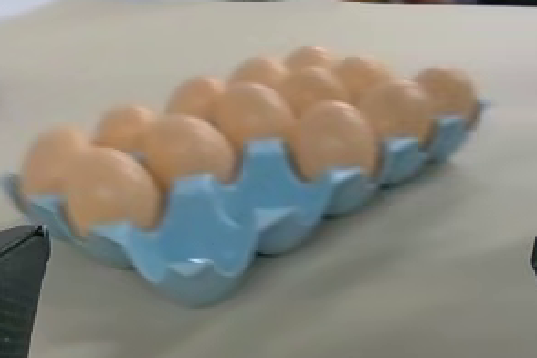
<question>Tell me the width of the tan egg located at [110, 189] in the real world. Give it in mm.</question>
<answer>40 millimeters</answer>
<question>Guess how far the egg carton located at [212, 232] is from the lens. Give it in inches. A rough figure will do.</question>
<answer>11 inches</answer>
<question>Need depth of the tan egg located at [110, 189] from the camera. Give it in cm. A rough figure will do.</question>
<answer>29 centimeters</answer>
